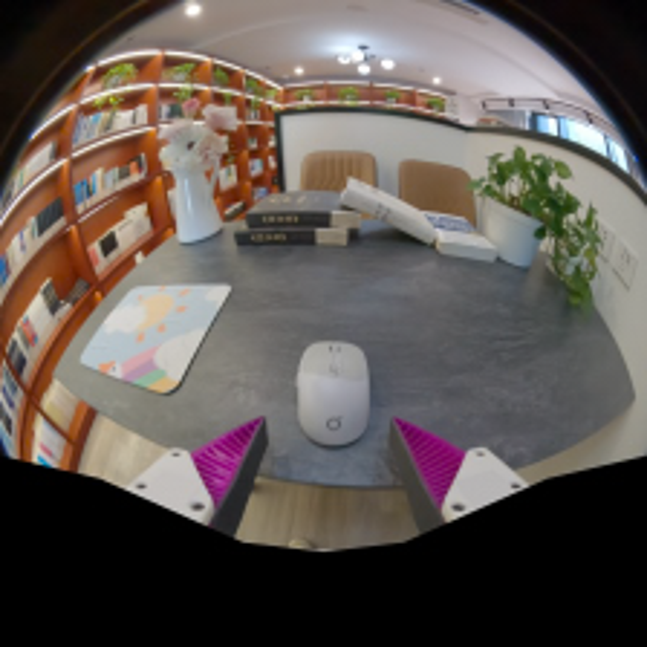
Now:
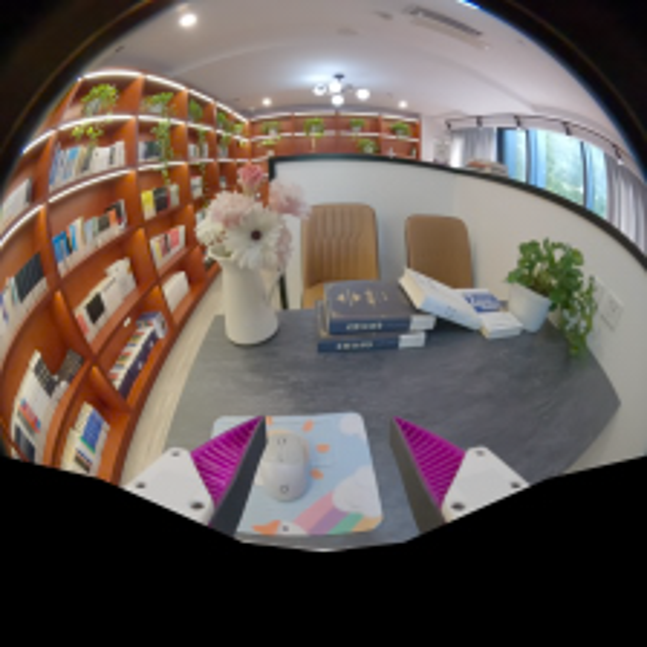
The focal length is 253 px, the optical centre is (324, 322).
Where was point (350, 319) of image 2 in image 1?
[267, 212]
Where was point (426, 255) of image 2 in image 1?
[420, 199]
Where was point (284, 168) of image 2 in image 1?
[289, 121]
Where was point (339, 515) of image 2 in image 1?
[150, 369]
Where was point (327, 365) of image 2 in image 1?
[236, 253]
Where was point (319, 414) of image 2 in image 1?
[199, 285]
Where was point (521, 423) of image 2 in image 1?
[452, 344]
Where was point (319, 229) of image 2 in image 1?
[317, 173]
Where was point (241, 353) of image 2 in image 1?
[178, 248]
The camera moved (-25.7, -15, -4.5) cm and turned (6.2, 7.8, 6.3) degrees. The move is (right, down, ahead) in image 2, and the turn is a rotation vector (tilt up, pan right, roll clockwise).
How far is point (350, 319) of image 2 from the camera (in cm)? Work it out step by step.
Same point in image 1: (267, 212)
Lens distortion: too large to triangulate
Estimated depth ≈ 51.6 cm
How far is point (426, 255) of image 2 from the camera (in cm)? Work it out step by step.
Same point in image 1: (420, 199)
Lens distortion: too large to triangulate
Estimated depth ≈ 112.2 cm
